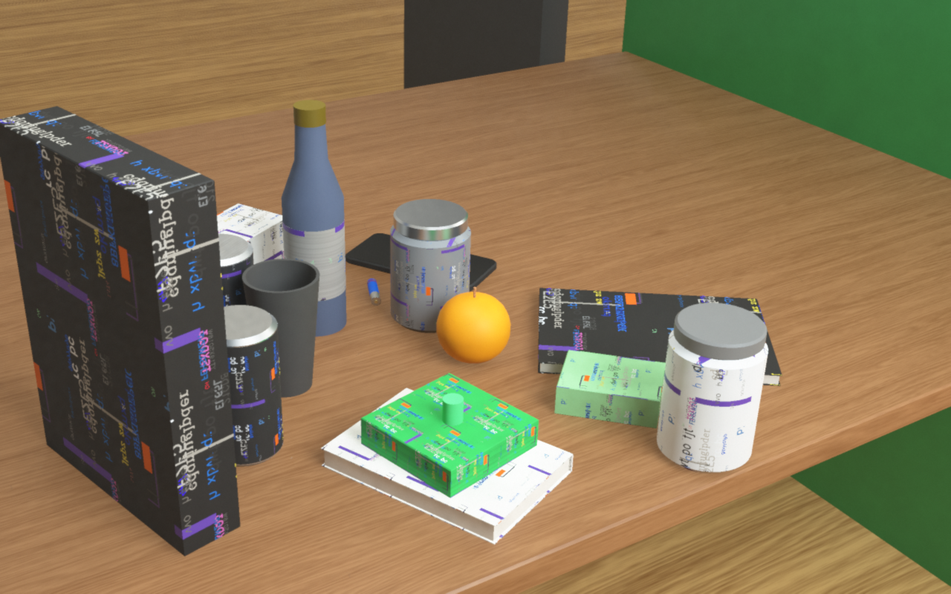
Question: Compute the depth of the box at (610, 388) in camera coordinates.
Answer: ~108.1cm

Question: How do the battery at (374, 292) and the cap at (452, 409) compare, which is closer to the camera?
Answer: the cap

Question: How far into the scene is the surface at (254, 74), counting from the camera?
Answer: ~392.8cm

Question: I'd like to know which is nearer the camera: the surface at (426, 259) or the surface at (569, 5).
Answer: the surface at (426, 259)

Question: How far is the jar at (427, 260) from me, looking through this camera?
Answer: ~117.7cm

